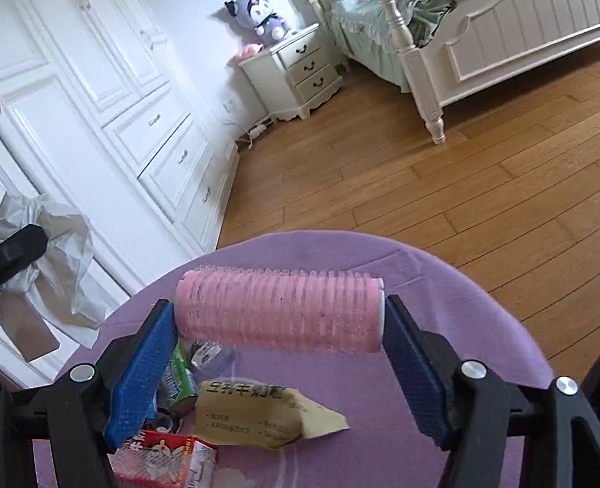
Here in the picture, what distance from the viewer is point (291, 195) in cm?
170.7

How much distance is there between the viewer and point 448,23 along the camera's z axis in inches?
43.92

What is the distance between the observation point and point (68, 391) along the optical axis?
60 millimetres

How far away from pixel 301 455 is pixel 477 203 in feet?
3.48

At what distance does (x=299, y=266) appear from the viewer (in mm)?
337

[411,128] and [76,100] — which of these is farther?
[411,128]

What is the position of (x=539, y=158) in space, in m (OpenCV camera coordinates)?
(0.883, -0.290, 1.018)

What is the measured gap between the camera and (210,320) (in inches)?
4.15

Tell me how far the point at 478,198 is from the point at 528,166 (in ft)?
0.81

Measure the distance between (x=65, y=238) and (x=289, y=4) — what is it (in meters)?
3.35

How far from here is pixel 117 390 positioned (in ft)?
0.22

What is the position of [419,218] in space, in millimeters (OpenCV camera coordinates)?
(407, -80, 1136)

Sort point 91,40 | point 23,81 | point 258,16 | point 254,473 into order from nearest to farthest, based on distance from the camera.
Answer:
point 254,473
point 23,81
point 91,40
point 258,16

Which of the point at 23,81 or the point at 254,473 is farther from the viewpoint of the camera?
the point at 23,81

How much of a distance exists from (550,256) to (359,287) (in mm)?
929

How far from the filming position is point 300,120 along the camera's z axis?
2.53m

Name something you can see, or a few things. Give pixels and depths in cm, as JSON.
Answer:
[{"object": "pink hair roller", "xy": [278, 311], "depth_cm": 10.3}, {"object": "green can", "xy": [181, 381], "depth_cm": 27.0}, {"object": "tan paper packet", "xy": [264, 415], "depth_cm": 21.3}]

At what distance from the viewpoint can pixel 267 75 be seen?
242.0cm
